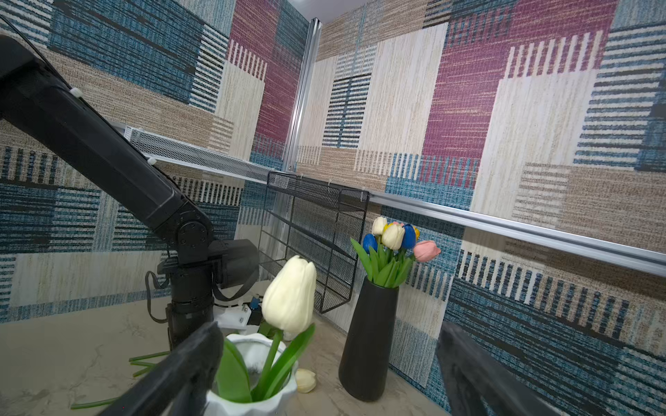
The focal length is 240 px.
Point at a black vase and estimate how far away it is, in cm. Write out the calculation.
Pixel: (364, 363)
Opposite edges: (356, 398), (385, 287)
Apparent span = √((385 − 356)² + (398 − 287)²) = 115 px
Actual span ≈ 21.2 cm
Distance = focal length × actual span / apparent span = 240 × 21.2 / 115 = 44.2 cm
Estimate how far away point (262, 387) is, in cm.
15.2
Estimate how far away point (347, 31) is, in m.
0.797
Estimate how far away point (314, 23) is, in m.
0.884
